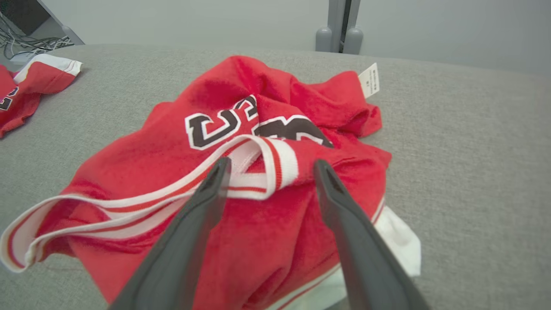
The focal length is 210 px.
Prompt: From where this photo was taken, how far away is the garment at 206,125 in centimeters?
Response: 12.4 centimeters

Prompt: how far away is the spot at 206,181 from the camera in this shot
Use centimeters.
Response: 8.8 centimeters

Prompt: Could you figure out which of the spot at 272,235 and the spot at 431,128 is farther away?
Response: the spot at 431,128

Prompt: How long would a straight line from the garment at 206,125 to the spot at 88,106 be in centimeters?
Response: 24.6 centimeters

Prompt: Please report the distance between the lens and the spot at 88,106. Use centimeters.
Response: 26.3 centimeters

Prompt: Need depth of the spot at 198,101 from the camera. Use centimeters.
Response: 13.4 centimeters

Prompt: Which one is closer to the lens, the spot at 212,196 or the spot at 95,276, in this image?
Response: the spot at 212,196

